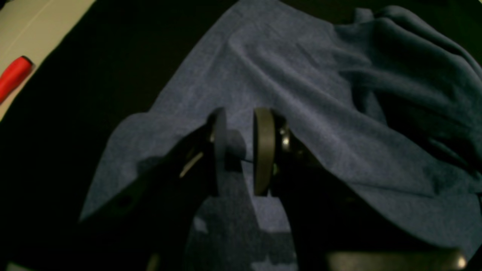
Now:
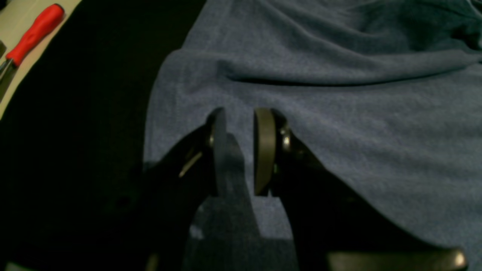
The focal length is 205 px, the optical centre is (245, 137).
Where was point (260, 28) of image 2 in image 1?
[239, 92]
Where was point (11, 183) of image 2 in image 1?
out of view
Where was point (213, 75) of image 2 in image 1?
hidden
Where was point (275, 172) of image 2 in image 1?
on the gripper
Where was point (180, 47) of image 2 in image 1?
[146, 114]
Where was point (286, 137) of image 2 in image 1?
on the gripper
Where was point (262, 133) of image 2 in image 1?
on the gripper
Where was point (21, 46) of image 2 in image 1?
out of view
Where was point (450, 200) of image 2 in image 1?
out of view
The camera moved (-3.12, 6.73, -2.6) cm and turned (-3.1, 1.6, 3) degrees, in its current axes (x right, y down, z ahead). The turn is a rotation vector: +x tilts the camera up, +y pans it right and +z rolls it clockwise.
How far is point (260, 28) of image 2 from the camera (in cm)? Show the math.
Same point in image 1: (239, 92)
Lens distortion: small
Corrected for the turn = (239, 92) rotated by (3.1, -1.6, -3) degrees = (230, 81)
Disparity in y = 81 - 28 = 53 px
Pixels from centre = 81 - 137 = -56 px
Depth = (focal length × move down - pixels from centre × move ahead) / disparity = (205 × 6.73 - (-56) × (-2.6)) / 53 = (1379.65 - 145.6) / 53 = 1234.05 / 53 = 23.3 cm
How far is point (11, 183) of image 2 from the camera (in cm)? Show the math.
Same point in image 1: out of view, so can't triangulate
Depth by eye ≈ 14.8 cm
